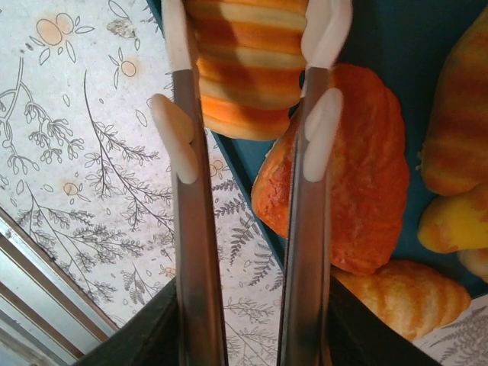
Which way should the teal tray at (400, 38) slide to reach the nearer side edge of the photo, right or left?
right
To get the teal tray at (400, 38) more centred, should the arm rotate the camera a bit right?
yes
